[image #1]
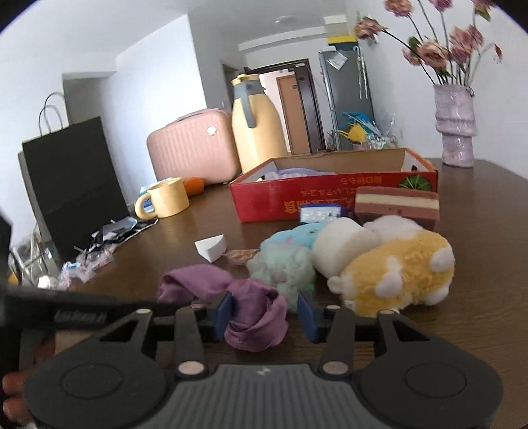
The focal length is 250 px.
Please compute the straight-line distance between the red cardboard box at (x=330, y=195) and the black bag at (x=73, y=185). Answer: 595mm
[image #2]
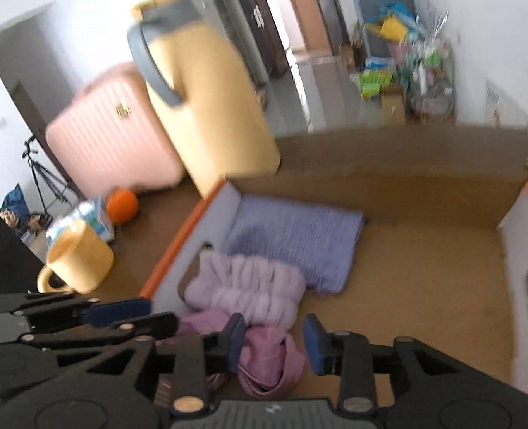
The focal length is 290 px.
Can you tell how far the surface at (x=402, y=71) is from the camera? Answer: 1907mm
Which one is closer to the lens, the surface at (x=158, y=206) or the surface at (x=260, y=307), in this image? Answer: the surface at (x=260, y=307)
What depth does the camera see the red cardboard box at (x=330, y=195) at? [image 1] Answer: 350mm
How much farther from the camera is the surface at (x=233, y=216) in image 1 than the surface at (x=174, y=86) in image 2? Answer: 169mm
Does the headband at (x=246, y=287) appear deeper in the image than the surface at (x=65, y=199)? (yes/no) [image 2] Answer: no
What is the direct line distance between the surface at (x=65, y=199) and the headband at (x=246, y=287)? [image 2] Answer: 2661mm
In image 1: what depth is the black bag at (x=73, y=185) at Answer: 470mm
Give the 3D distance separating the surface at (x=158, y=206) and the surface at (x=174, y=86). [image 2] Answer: 245mm
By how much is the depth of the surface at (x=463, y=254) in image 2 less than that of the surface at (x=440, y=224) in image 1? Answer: 57mm
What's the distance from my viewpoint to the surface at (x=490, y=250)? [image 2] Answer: 217mm
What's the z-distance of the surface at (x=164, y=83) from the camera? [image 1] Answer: 2552mm
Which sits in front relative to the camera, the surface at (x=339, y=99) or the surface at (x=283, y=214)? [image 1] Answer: the surface at (x=283, y=214)
